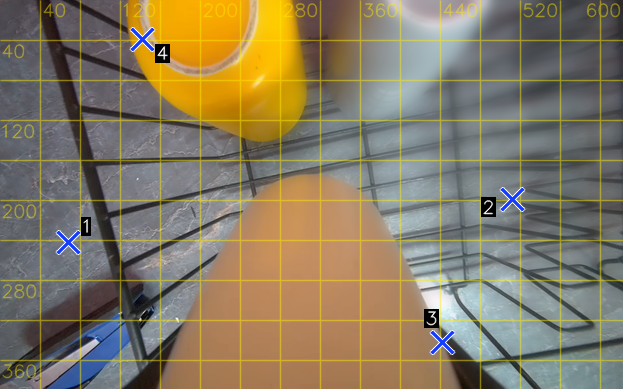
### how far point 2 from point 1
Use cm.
46.9 cm

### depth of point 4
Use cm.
9.8 cm

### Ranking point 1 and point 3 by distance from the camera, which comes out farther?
point 1

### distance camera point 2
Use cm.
22.3 cm

